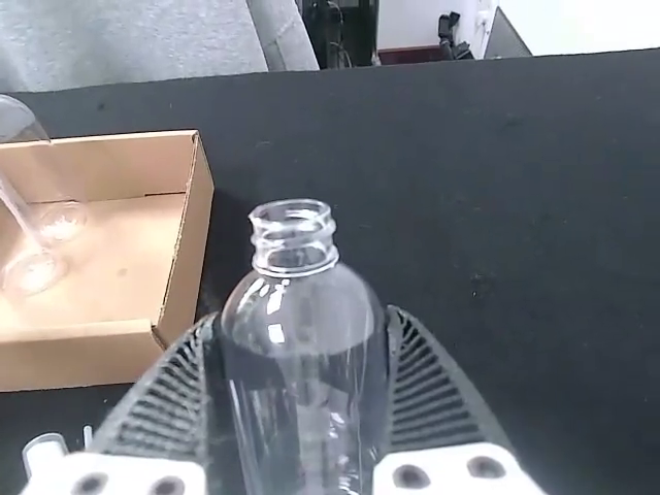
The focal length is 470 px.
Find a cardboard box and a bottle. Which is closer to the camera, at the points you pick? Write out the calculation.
Cardboard box: at (99, 327), depth ≈ 21.3 cm
Bottle: at (303, 337), depth ≈ 10.6 cm
Comparison: 10.6 < 21.3
Closer: bottle
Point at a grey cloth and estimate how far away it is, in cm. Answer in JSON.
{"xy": [58, 43], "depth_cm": 47.8}
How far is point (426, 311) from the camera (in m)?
0.254
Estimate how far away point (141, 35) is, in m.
0.453
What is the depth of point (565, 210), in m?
0.286
